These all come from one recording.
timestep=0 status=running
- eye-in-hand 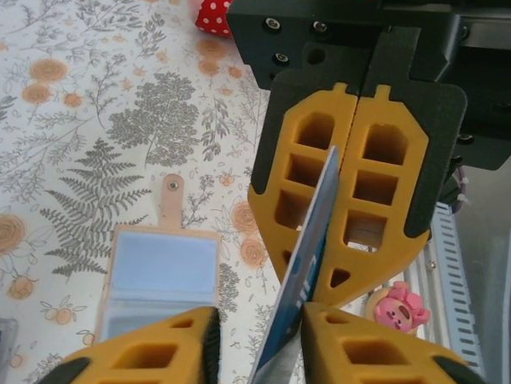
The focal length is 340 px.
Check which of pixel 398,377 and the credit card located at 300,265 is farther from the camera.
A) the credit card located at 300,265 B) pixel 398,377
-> A
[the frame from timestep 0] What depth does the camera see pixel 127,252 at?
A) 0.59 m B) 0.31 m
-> B
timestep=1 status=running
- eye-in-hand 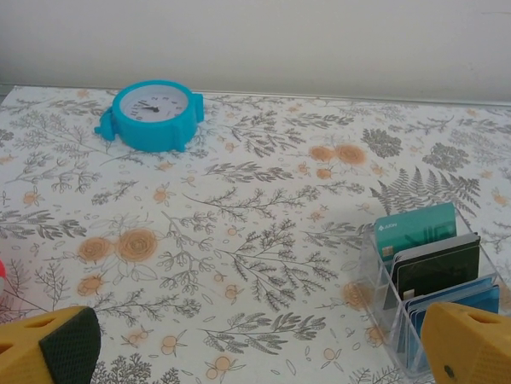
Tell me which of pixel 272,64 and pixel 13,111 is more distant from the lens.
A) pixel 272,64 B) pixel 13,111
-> A
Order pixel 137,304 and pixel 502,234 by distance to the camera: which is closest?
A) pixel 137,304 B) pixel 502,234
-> A
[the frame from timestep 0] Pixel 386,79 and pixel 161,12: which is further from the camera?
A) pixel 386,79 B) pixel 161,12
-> B
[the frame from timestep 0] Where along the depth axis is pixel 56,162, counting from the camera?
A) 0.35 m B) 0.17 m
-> A
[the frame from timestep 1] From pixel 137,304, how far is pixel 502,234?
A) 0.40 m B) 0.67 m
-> A
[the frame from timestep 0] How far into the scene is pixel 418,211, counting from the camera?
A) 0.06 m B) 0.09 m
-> B
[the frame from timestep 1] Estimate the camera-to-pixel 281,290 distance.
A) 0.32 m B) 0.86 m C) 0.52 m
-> A
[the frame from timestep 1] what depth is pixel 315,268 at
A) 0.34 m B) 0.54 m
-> A
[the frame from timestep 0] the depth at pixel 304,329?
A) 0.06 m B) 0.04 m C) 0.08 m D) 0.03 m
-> C
